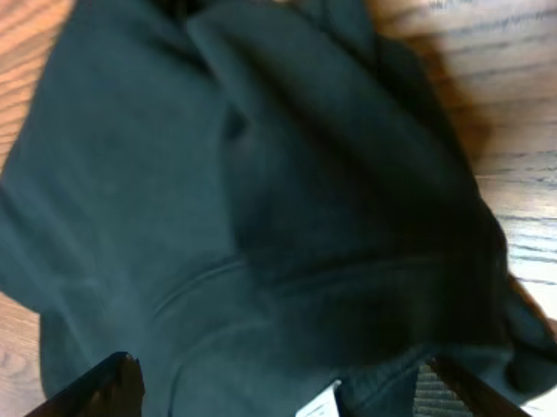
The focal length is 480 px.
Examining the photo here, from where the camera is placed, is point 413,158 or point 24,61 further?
point 24,61

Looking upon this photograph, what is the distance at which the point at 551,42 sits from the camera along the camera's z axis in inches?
5.16

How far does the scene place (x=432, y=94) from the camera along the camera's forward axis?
14.7 cm

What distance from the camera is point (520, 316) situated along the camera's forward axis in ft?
0.534

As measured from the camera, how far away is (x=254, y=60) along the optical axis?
0.510 feet

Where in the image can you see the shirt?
[251,205]

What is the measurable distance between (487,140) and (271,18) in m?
0.078

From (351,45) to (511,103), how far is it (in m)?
0.051

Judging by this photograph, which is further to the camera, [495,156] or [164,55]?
[164,55]

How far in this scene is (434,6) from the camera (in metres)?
0.141

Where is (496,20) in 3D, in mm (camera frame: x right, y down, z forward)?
(62, -54, 135)

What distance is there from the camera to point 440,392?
83 millimetres

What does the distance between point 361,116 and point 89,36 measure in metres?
0.122

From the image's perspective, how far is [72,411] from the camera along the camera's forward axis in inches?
2.66

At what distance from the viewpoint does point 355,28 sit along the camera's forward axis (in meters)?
0.147

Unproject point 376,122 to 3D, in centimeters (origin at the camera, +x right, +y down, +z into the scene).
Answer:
(3.0, -2.7, 14.9)

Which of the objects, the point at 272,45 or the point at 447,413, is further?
the point at 272,45
